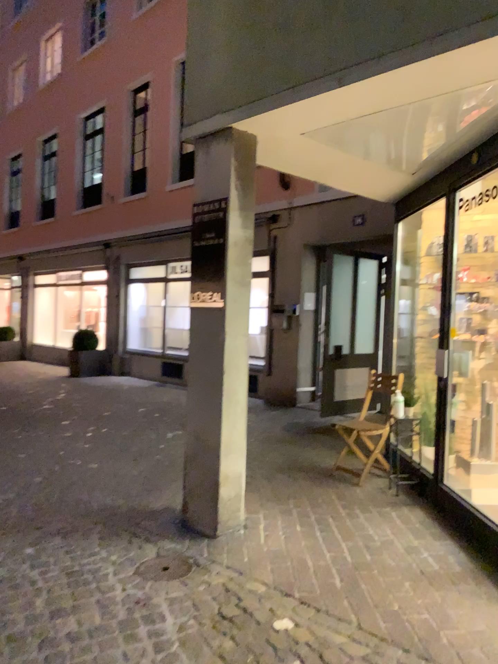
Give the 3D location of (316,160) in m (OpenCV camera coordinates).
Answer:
(0.46, -1.10, 3.70)

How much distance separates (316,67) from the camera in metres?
2.68

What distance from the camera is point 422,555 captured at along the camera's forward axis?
10.1ft

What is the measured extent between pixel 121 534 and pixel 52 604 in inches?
33.1

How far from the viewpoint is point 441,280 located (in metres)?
3.84

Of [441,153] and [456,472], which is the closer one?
[441,153]

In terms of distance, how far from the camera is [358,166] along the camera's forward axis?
3.75 meters

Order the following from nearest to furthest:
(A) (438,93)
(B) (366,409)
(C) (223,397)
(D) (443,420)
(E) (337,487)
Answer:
(A) (438,93) < (C) (223,397) < (D) (443,420) < (E) (337,487) < (B) (366,409)

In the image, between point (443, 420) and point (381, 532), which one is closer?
point (381, 532)

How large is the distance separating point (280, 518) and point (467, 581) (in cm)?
121

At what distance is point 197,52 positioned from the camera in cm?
335

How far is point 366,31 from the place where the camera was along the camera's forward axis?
247 cm

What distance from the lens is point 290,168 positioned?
153 inches

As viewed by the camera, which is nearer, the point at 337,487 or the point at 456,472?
the point at 456,472

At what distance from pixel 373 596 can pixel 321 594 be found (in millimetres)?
244

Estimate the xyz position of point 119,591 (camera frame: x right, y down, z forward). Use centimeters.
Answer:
(-61, 127, 263)

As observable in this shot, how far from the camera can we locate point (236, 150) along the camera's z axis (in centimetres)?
325

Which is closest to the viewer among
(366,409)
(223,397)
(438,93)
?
(438,93)

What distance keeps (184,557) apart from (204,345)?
3.86 feet

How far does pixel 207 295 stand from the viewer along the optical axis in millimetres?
3213

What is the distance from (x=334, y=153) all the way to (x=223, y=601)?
2.64 m

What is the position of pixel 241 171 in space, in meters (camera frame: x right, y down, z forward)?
(-0.04, -0.91, 3.29)

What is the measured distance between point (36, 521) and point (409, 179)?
3.49 meters
